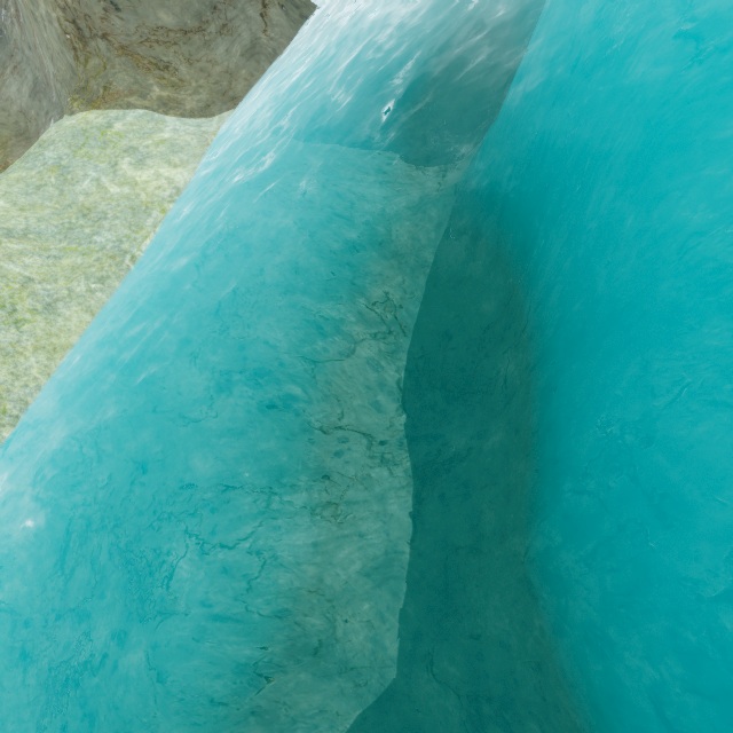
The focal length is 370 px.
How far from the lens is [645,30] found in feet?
16.7

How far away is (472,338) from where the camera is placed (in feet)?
34.4

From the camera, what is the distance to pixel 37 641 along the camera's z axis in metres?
7.62

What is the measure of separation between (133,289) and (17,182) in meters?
6.20

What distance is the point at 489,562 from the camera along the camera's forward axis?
723 cm

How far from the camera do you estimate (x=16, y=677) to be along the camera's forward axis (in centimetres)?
740

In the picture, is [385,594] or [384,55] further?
[384,55]

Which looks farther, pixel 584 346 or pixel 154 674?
pixel 154 674

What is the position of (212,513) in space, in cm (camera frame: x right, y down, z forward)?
(-329, 315, 784)

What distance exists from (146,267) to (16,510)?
680 cm

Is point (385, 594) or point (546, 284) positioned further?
point (385, 594)

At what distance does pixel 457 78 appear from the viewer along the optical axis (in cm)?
1639

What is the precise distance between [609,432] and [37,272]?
45.3ft

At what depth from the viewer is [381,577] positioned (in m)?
8.37

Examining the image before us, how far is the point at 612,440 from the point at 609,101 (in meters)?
5.08

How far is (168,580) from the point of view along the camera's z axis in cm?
716

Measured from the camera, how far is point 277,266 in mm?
10672

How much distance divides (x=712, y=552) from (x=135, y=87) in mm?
20060

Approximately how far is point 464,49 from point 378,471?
62.8 ft

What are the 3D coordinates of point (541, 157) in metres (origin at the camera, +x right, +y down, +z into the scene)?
(3.54, -4.24, 7.43)

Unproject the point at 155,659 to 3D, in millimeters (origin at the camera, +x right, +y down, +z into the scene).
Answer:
(-3822, 5293, 6629)

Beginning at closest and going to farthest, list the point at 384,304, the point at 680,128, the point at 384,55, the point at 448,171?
the point at 680,128 → the point at 384,304 → the point at 448,171 → the point at 384,55

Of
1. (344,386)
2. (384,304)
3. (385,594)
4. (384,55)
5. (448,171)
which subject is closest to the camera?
(385,594)
